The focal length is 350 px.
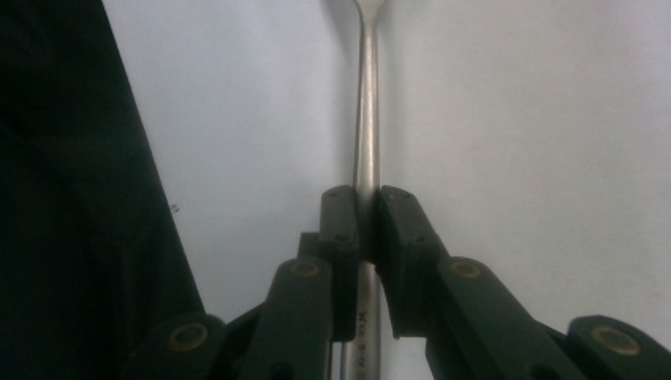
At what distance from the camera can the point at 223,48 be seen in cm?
12.1

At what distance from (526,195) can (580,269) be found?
0.108ft

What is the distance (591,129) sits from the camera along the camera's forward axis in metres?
0.12

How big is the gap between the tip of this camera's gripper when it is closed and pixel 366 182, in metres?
0.02

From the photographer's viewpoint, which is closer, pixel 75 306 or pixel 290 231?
pixel 290 231

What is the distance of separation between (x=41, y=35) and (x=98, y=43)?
0.04 metres

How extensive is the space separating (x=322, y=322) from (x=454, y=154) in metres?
0.09

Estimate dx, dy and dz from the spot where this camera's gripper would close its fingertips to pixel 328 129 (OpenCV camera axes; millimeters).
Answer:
(-11, -28, 8)

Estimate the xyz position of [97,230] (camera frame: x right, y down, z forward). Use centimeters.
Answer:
(-11.5, 1.9, 16.5)

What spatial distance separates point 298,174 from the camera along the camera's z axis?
122 millimetres

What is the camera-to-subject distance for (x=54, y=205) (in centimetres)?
16.1

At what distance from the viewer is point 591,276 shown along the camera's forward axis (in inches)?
4.77

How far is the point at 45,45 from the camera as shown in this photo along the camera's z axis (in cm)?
15.9

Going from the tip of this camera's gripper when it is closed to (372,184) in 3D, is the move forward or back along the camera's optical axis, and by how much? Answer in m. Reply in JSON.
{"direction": "back", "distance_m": 0.017}

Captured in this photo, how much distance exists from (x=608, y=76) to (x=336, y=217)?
0.11 metres

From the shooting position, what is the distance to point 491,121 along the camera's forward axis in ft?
0.39

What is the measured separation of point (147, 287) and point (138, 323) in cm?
1.8

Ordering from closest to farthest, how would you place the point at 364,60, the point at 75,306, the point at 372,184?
the point at 372,184 → the point at 364,60 → the point at 75,306

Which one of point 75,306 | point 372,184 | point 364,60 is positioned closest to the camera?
point 372,184

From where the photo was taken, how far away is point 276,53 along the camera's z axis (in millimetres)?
120

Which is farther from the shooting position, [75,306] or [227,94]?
[75,306]

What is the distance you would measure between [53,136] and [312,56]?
0.14 meters

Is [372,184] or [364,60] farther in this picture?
[364,60]

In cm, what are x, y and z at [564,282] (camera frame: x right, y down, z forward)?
(8.1, 3.3, 12.1)

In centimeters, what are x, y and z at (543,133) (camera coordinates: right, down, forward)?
(7.3, -2.0, 12.0)

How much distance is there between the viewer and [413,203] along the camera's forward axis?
0.09 meters

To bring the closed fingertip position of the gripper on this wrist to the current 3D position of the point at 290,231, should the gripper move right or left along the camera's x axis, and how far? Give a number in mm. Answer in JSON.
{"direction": "left", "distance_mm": 25}
